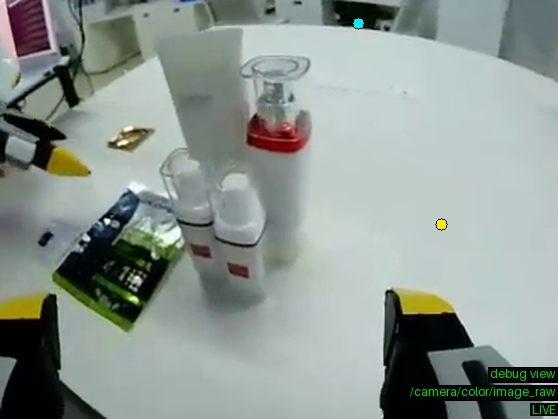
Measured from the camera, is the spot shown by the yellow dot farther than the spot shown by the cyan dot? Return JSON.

{"estimate": false}

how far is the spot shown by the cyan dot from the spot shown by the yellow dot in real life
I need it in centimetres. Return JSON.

{"estimate_cm": 299.2}

